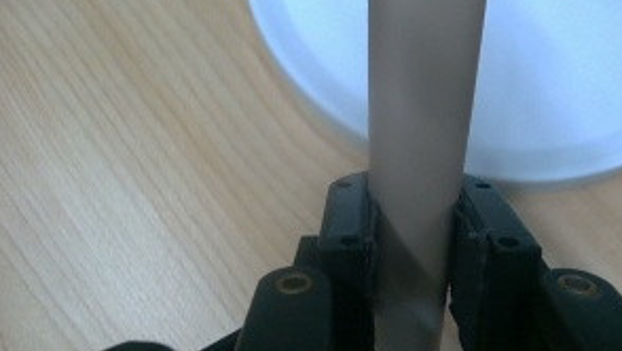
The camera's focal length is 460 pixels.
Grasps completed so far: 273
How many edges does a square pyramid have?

Eight edges

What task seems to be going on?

Gripping a smooth, pale rod-like object

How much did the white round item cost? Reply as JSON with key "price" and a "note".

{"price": null, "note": "The photo can't show what it cost."}

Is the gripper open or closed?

Closed around an object

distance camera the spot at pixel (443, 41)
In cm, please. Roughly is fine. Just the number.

7

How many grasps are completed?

273 grasps

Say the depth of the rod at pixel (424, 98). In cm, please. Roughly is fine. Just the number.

7

